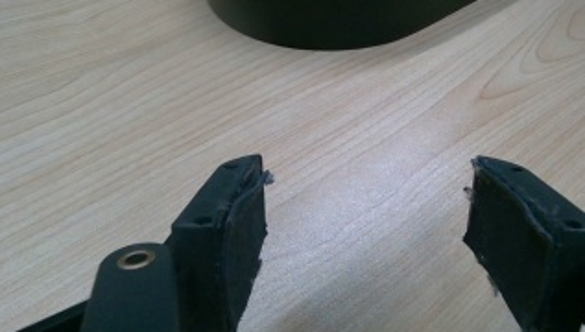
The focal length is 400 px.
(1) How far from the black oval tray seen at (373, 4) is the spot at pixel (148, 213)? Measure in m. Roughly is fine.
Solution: approximately 0.13 m
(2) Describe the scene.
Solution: Two black gripper fingers with worn, frayed pads reach in from the bottom of the view, with an empty gap between them. Below them is a light surface with a wood-grain pattern. A dark object with a rounded edge is partly visible at the top.
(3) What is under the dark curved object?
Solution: A pale wood-grain surface.
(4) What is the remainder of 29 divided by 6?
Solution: The remainder is 5.
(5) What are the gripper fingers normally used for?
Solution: They are used for grasping and holding objects.
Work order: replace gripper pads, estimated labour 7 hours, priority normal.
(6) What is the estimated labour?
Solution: The estimated labour is 7 hours.
